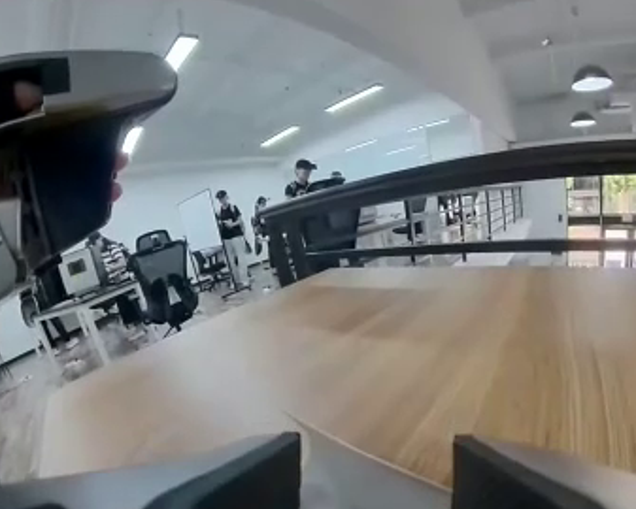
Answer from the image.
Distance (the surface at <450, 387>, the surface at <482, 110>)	456.5 centimetres
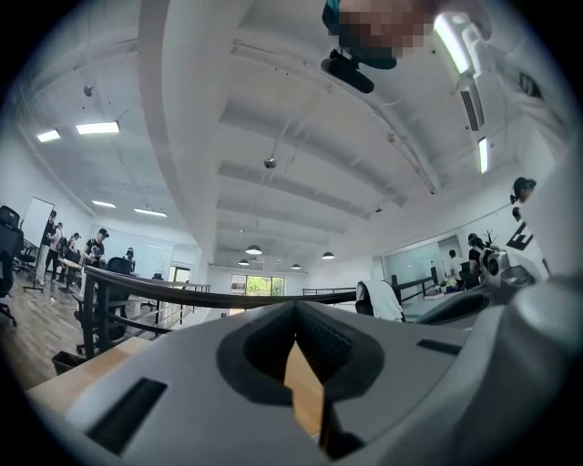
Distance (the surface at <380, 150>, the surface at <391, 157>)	37.8 centimetres
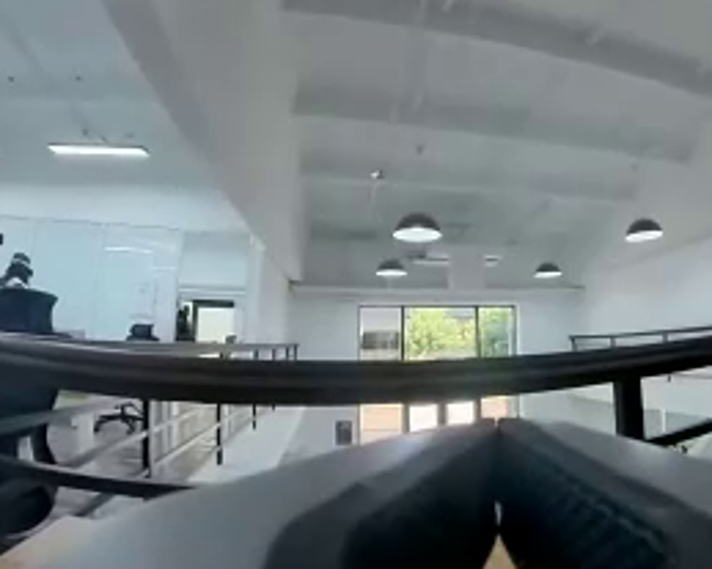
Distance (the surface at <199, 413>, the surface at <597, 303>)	481.0 centimetres
